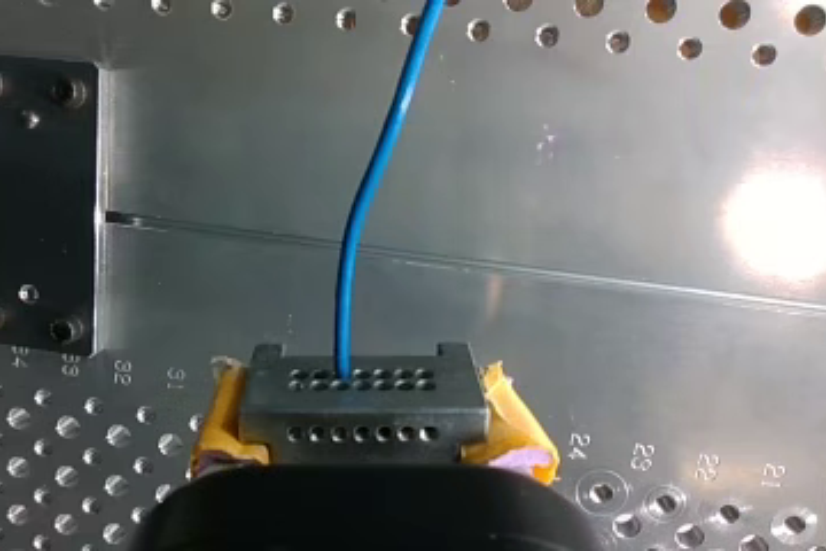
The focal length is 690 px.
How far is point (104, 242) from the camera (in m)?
0.240
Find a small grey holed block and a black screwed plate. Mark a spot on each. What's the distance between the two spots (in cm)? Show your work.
Small grey holed block: pixel (365, 402), depth ≈ 12.0 cm
Black screwed plate: pixel (33, 193), depth ≈ 23.6 cm
Offset across the image ≈ 12.3 cm
Depth offset = 23.6 - 12.0 = 11.6 cm
Total distance = sqrt(offset across the image^2 + depth offset^2) = sqrt(12.3^2 + 11.6^2) = 16.9 cm
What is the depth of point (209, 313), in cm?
23.9
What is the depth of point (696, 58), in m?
0.199
